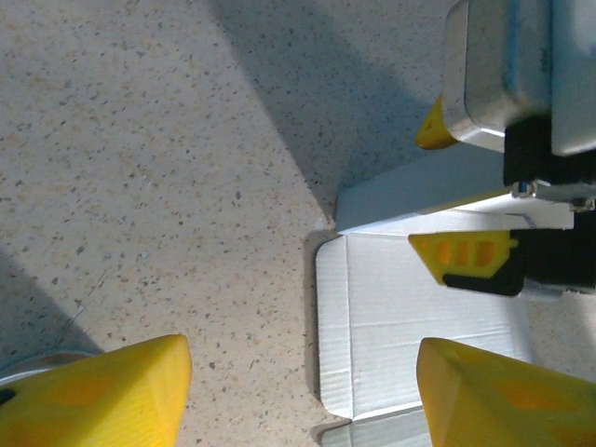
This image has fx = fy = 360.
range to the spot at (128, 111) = 213 mm
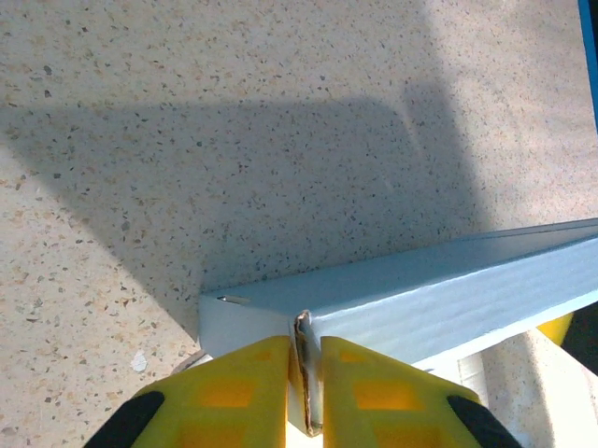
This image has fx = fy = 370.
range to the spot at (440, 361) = 114 mm
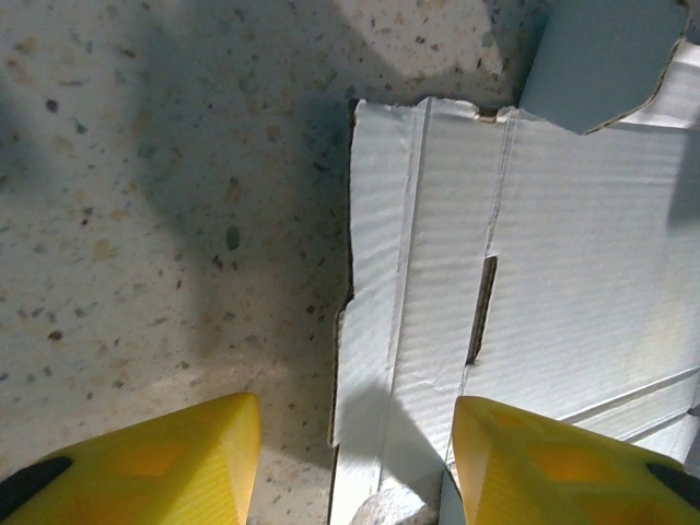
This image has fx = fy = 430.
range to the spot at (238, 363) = 110 mm
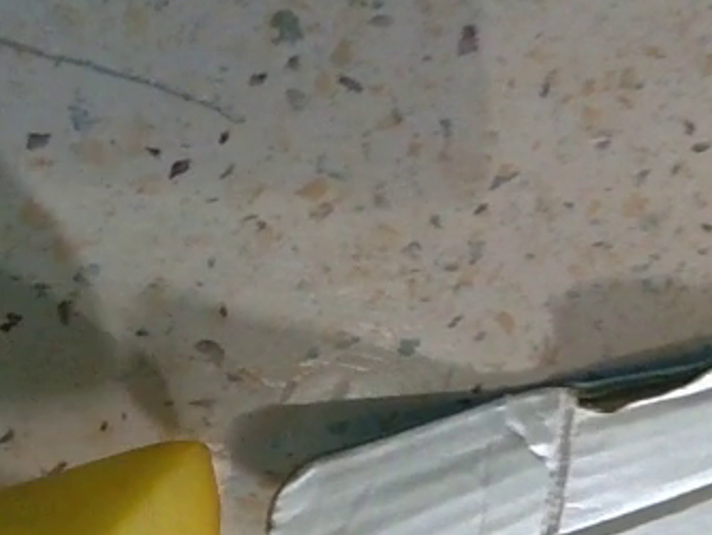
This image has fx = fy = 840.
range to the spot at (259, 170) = 93 mm
